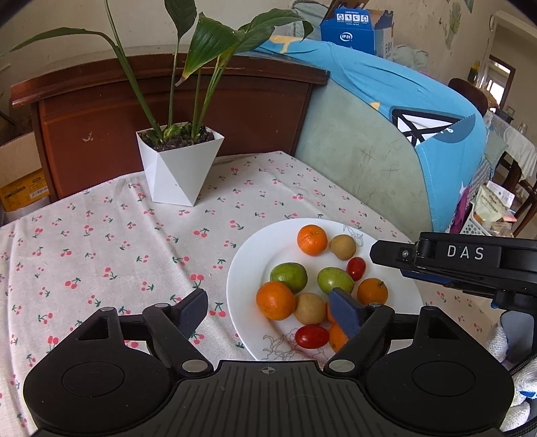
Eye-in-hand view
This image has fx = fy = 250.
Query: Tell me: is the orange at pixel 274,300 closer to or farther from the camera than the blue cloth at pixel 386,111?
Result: Closer
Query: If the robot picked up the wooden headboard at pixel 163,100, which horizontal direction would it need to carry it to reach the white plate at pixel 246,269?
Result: Right
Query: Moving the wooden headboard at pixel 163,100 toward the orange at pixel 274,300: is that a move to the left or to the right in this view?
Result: Right
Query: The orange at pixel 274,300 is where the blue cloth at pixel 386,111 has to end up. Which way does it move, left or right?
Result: Left
